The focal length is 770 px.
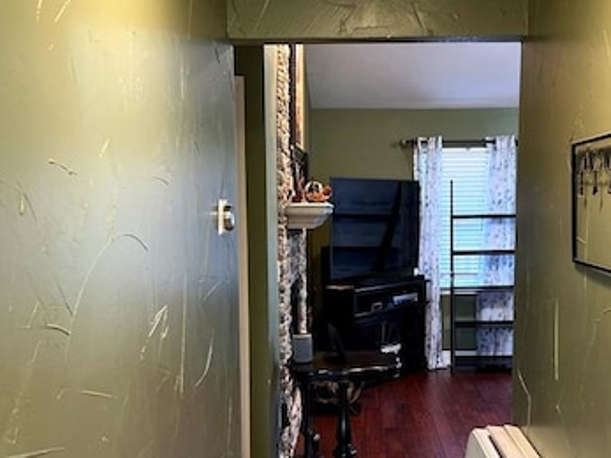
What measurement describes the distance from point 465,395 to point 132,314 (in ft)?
16.4

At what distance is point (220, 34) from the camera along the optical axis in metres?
2.33

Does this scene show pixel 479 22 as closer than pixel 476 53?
Yes

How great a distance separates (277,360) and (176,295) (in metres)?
2.21

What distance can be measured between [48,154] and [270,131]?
2.71 metres

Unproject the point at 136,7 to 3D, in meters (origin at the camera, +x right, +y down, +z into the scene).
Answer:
(-0.31, -0.40, 1.48)

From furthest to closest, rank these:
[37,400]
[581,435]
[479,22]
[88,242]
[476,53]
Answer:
[476,53] → [479,22] → [581,435] → [88,242] → [37,400]

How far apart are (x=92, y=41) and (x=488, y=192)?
6.24 metres

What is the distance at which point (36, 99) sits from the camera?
39.7 inches

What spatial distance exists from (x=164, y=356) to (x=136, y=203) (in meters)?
0.36

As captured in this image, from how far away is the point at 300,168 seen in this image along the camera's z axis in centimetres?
567

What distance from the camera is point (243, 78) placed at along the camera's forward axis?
3.48 m

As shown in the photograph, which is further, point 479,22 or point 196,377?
point 479,22

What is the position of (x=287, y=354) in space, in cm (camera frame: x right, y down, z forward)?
(-10, 72, 436)

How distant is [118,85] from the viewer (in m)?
1.35

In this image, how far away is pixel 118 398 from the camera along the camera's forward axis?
1316 millimetres

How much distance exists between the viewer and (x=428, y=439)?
15.9 ft

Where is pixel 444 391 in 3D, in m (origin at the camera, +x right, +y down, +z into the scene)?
(1.14, 1.33, 6.14)

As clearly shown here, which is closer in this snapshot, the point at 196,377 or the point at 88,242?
the point at 88,242

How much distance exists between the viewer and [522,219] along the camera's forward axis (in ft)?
7.84

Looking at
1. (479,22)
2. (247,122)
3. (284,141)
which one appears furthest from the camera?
(284,141)

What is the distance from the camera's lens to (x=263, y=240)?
358cm

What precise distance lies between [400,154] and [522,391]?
5027 millimetres
